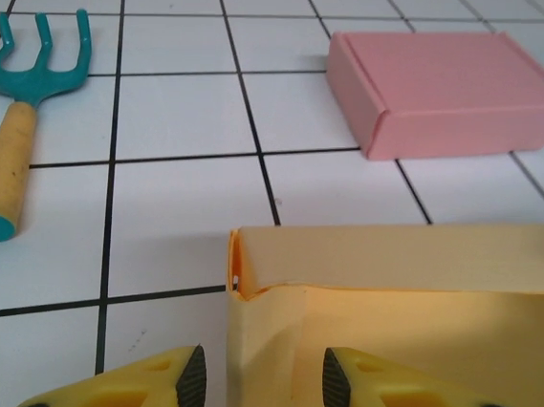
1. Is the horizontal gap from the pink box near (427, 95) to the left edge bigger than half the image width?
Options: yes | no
yes
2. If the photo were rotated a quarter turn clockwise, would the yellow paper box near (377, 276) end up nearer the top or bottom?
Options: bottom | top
bottom
